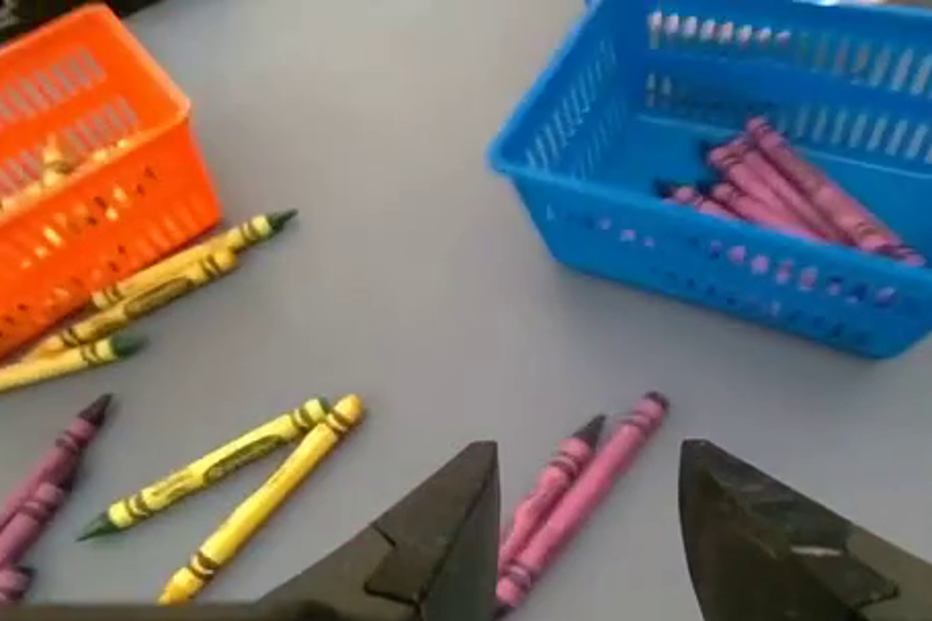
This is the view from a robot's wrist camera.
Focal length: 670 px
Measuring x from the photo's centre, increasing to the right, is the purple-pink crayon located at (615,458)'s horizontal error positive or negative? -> positive
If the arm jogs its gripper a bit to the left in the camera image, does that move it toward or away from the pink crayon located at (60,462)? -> toward
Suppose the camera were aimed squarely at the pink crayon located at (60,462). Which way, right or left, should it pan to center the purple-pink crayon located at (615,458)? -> right
